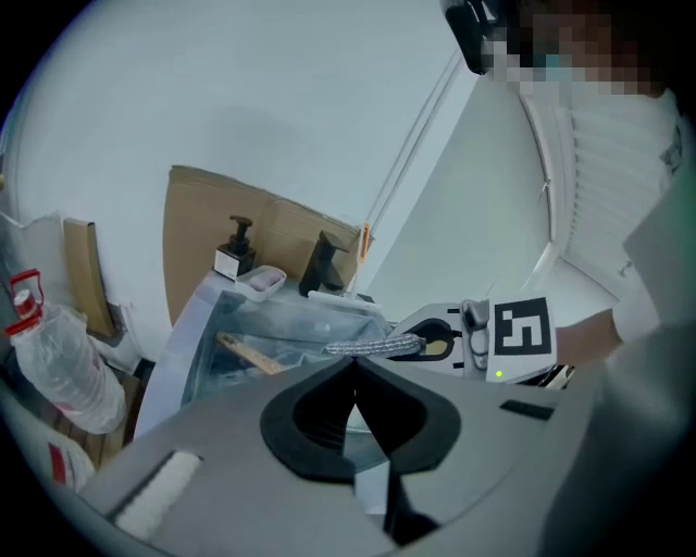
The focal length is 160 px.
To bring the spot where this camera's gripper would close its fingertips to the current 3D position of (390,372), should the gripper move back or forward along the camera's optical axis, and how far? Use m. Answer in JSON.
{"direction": "back", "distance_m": 0.031}

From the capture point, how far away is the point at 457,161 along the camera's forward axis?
1.891 feet

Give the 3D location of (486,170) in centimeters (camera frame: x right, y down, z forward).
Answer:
(75.5, -58.5, 65.1)

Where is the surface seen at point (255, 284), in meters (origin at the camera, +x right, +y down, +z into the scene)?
(-0.206, 0.018, 0.329)

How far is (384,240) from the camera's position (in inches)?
21.53

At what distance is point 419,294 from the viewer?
0.873 m

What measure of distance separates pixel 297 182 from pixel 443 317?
0.445m

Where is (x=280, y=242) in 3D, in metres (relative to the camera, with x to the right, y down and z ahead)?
(-0.192, -0.096, 0.431)

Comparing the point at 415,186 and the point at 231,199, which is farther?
the point at 415,186

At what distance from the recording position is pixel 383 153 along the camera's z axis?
1.374 ft

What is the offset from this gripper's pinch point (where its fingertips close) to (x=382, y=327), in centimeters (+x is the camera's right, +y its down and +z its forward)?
(8.8, 9.8, 35.3)

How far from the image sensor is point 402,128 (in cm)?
39.1

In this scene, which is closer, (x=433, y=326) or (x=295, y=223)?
(x=433, y=326)

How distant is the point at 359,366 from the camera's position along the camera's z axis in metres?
0.094

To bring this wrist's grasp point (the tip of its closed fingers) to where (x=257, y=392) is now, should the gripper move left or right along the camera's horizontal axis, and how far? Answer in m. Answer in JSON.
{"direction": "left", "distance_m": 0.048}

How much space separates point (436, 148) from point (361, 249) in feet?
1.434

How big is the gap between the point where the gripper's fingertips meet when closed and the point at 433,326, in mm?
134

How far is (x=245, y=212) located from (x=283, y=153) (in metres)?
0.179

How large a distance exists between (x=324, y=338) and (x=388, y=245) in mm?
376

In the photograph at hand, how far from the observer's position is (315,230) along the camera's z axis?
44.8cm

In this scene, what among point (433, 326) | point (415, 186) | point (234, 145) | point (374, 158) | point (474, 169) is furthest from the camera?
point (474, 169)

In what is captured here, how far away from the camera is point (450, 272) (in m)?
0.883

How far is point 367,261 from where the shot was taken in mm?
566

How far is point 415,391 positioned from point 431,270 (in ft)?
2.840

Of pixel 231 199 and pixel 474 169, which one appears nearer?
pixel 231 199

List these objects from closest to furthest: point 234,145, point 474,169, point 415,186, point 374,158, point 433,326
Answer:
1. point 433,326
2. point 234,145
3. point 374,158
4. point 415,186
5. point 474,169

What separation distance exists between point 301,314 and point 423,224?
62.2cm
